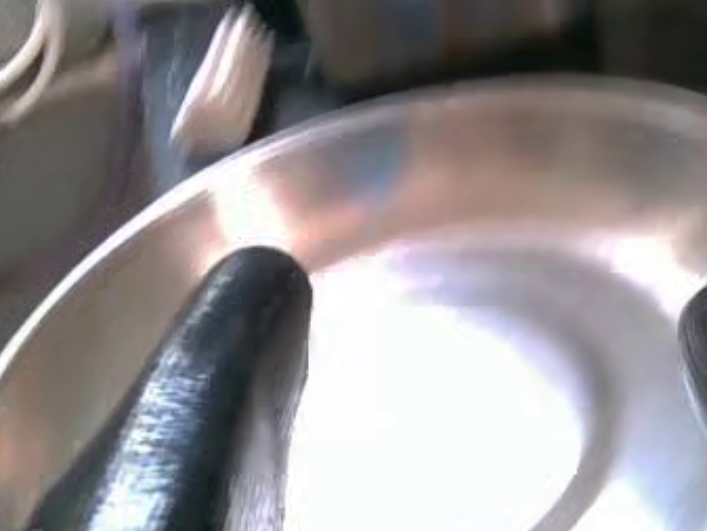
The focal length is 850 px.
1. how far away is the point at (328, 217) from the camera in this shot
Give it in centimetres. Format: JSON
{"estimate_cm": 24.1}
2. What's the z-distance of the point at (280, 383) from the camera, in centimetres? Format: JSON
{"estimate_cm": 8.2}
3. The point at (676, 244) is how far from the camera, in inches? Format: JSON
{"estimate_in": 7.4}
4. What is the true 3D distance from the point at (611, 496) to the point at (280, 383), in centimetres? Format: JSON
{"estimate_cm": 10.3}
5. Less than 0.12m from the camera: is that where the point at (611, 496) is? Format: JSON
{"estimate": false}
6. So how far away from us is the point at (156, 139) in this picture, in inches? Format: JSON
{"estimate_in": 13.6}
